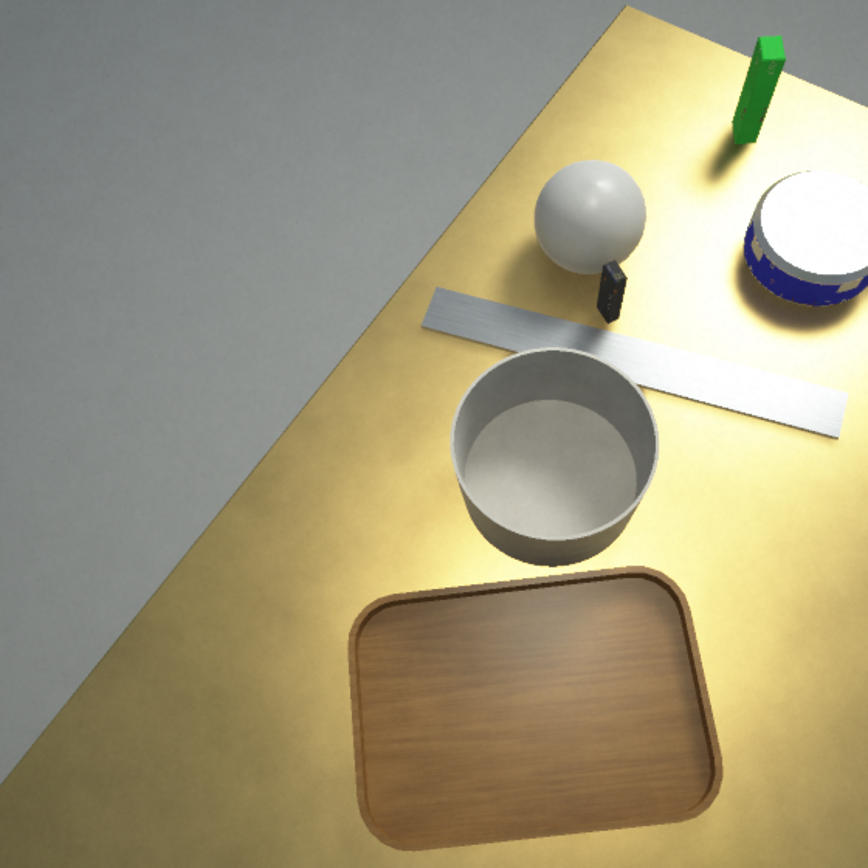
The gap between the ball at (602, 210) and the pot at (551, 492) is 3.1 inches.
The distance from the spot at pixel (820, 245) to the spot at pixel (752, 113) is 4.4 inches.
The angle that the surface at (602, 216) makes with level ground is 35°.
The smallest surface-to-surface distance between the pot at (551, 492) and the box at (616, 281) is 2.3 inches.
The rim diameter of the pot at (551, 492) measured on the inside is 4.2 inches.
